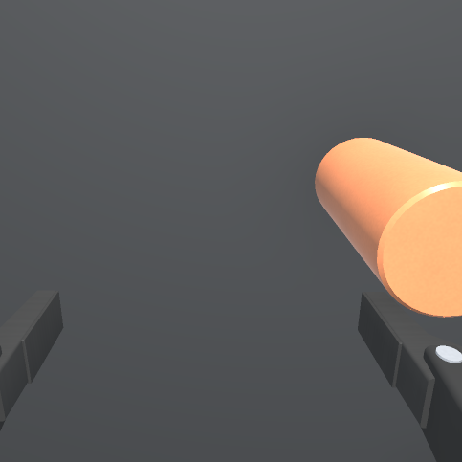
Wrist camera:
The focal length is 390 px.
Euclidean distance to the cylinder located at <399, 220> from fingertips (millimetres) = 54
point <350, 344> side relative to gripper (left/right) = right
point <109, 297> L-R distance from jaws (millimetres; use signs: + is right) = -45
fingertip plane to point <350, 344> (millimetres) = 57
gap fingertips point <80, 120> (millimetres) = 94
